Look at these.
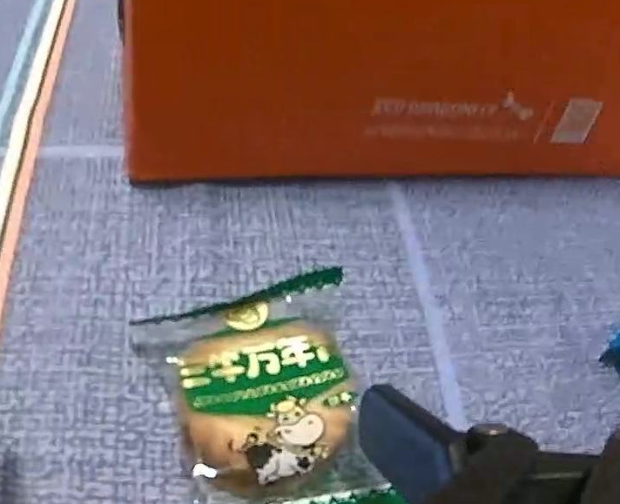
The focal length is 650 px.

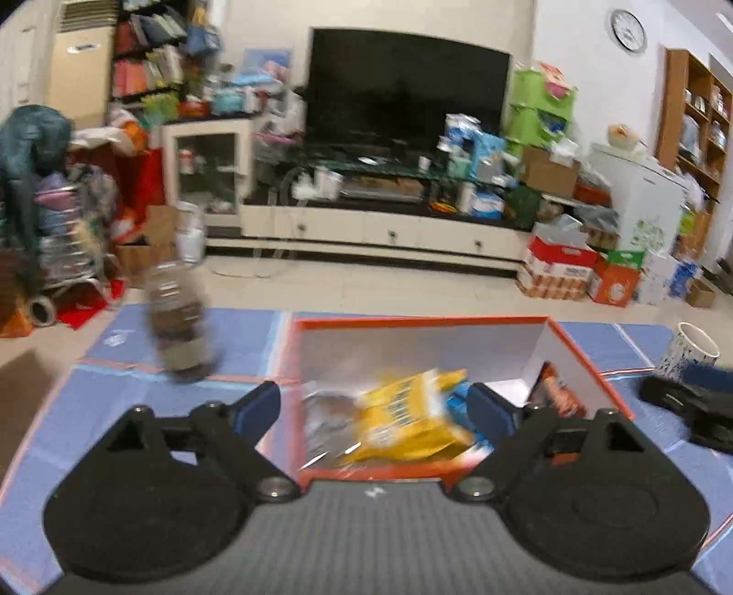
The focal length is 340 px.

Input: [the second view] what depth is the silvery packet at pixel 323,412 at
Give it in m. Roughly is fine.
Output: 0.29
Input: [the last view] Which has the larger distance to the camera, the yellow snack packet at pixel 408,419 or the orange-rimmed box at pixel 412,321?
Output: orange-rimmed box
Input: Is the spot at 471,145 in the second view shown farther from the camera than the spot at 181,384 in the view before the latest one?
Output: Yes
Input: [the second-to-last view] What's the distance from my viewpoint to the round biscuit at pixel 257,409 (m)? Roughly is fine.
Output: 0.17
